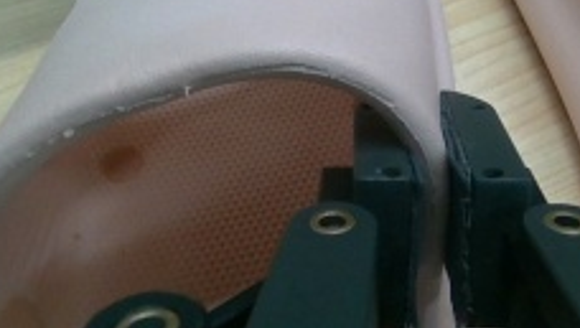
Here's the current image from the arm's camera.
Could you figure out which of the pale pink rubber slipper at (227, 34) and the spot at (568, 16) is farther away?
The spot at (568, 16).

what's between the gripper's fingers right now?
it has the edge of a pale pink slipper's strap between its fingers.

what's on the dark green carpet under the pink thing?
it's not carpet, the surface is light wood-look

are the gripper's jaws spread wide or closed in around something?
closed in around something

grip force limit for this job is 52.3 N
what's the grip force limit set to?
the grip force limit is 52.3 N.

